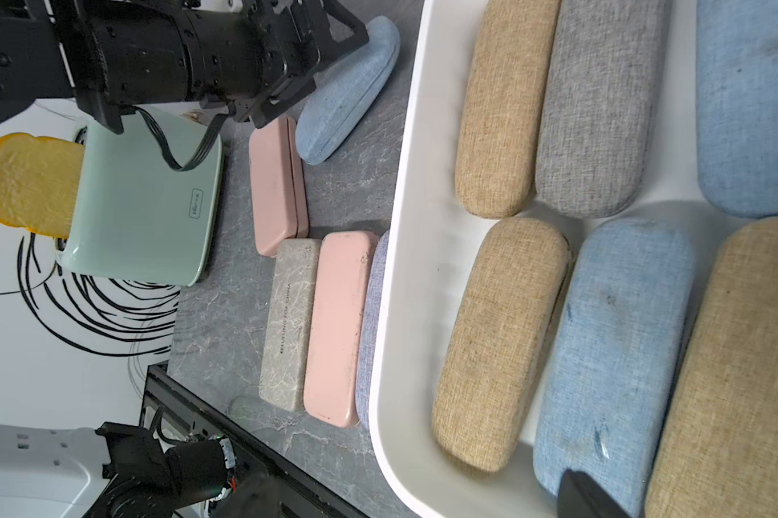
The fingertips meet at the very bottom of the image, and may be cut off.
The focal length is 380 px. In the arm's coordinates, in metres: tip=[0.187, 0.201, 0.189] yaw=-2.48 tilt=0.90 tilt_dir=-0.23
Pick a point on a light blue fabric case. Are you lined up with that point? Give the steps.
Light blue fabric case: at (616, 345)
Where the gripper would land if it went straight down: (586, 420)
Offset right in the picture ≈ 0.019 m
Offset up in the picture ≈ 0.037 m
Picture right, in the arm's axes = (cos(yaw), sin(yaw)) = (cos(-2.48), sin(-2.48)) = (-0.789, -0.614)
Picture up, in the arm's axes = (-sin(yaw), cos(yaw)) = (0.614, -0.789)
Move = offset right × picture right + offset up × picture up = 0.019 × (-0.789, -0.614) + 0.037 × (0.614, -0.789) = (0.008, -0.041) m
Goal = tip + move = (0.187, 0.201) + (0.008, -0.041) = (0.195, 0.160) m
Distance to move = √(0.008² + (-0.041)²) = 0.042 m
Lined up (within 0.02 m)? 0.042 ≥ 0.02, so no
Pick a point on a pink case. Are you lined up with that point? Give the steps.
Pink case: at (346, 248)
Where the gripper would land if it went straight down: (586, 420)
Offset right in the picture ≈ -0.202 m
Offset up in the picture ≈ 0.120 m
Picture right, in the arm's axes = (cos(yaw), sin(yaw)) = (cos(-2.48), sin(-2.48)) = (-0.789, -0.614)
Picture up, in the arm's axes = (-sin(yaw), cos(yaw)) = (0.614, -0.789)
Move = offset right × picture right + offset up × picture up = -0.202 × (-0.789, -0.614) + 0.120 × (0.614, -0.789) = (0.233, 0.029) m
Goal = tip + move = (0.187, 0.201) + (0.233, 0.029) = (0.420, 0.230) m
Distance to move = √(0.233² + 0.029²) = 0.235 m
Lined up (within 0.02 m)? 0.235 ≥ 0.02, so no
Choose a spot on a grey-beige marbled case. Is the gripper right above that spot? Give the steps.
Grey-beige marbled case: at (297, 257)
Where the gripper would land if it went straight down: (586, 420)
Offset right in the picture ≈ -0.269 m
Offset up in the picture ≈ 0.121 m
Picture right, in the arm's axes = (cos(yaw), sin(yaw)) = (cos(-2.48), sin(-2.48)) = (-0.789, -0.614)
Picture up, in the arm's axes = (-sin(yaw), cos(yaw)) = (0.614, -0.789)
Move = offset right × picture right + offset up × picture up = -0.269 × (-0.789, -0.614) + 0.121 × (0.614, -0.789) = (0.287, 0.070) m
Goal = tip + move = (0.187, 0.201) + (0.287, 0.070) = (0.474, 0.271) m
Distance to move = √(0.287² + 0.070²) = 0.295 m
Lined up (within 0.02 m)? 0.295 ≥ 0.02, so no
